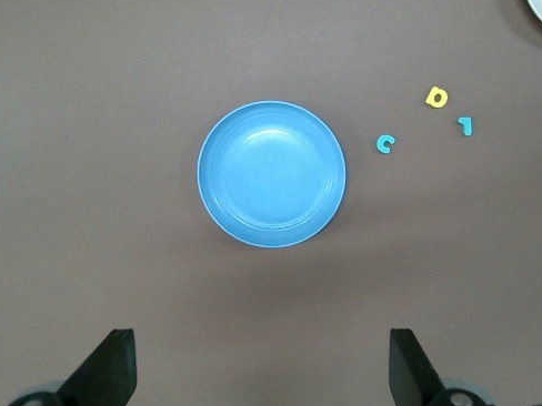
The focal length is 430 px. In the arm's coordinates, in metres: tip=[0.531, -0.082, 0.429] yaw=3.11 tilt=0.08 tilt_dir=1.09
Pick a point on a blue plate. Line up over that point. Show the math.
Blue plate: at (271, 171)
Going straight down, the gripper lands at: (295, 169)
Error right in the picture ~ -0.032 m
Error up in the picture ~ -0.002 m
Picture right, in the arm's axes = (cos(yaw), sin(yaw)) = (cos(3.11), sin(3.11)) = (-1.000, 0.032)
Picture up, in the arm's axes = (-sin(yaw), cos(yaw)) = (-0.032, -1.000)
Move = error right * picture right + error up * picture up = -0.032 * (-1.000, 0.032) + (-0.002) * (-0.032, -1.000) = (0.032, 0.001) m
Target = tip + move = (0.531, -0.082) + (0.032, 0.001) = (0.563, -0.081) m
Distance to move = sqrt(0.032**2 + 0.001**2) = 0.032 m
Lined up before the move (within 0.02 m)? 0.032 >= 0.02, so no
